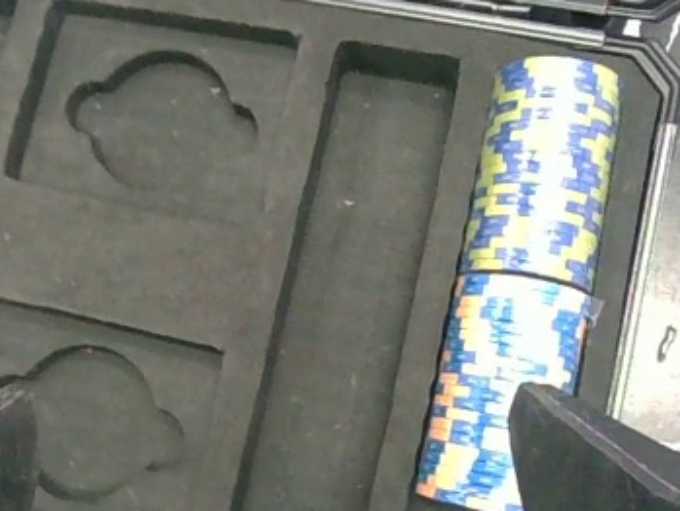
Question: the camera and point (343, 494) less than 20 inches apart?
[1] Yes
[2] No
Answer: [1]

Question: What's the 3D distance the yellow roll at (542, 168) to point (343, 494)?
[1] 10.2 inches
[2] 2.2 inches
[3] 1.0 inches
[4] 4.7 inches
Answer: [4]

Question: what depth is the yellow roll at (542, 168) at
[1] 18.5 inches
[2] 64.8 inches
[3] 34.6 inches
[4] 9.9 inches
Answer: [4]

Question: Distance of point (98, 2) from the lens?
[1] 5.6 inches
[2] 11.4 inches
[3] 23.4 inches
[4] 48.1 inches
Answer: [2]

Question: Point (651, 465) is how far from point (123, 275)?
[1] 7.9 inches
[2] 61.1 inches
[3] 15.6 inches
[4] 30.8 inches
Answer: [1]

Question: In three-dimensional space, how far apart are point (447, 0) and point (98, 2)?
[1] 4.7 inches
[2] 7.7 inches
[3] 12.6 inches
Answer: [1]

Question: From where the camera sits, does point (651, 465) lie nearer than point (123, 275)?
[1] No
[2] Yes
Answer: [2]

